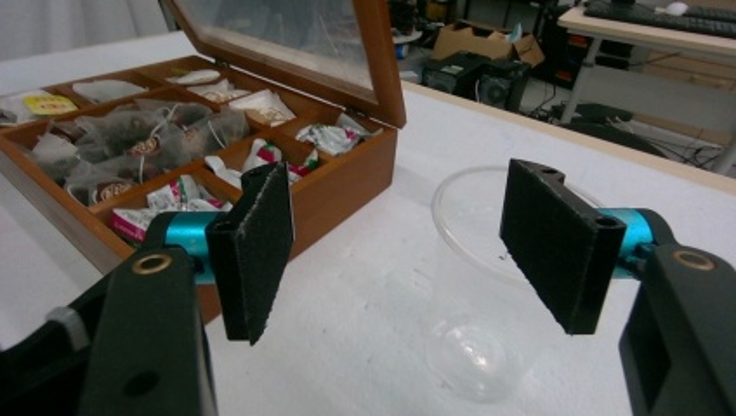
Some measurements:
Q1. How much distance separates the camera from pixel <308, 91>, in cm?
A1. 32.5

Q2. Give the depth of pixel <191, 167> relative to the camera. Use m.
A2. 0.227

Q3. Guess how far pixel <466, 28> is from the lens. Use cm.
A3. 251.1

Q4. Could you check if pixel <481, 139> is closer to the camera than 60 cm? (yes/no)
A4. yes

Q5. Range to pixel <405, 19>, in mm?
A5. 2944

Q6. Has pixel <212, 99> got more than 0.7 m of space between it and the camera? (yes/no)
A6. no

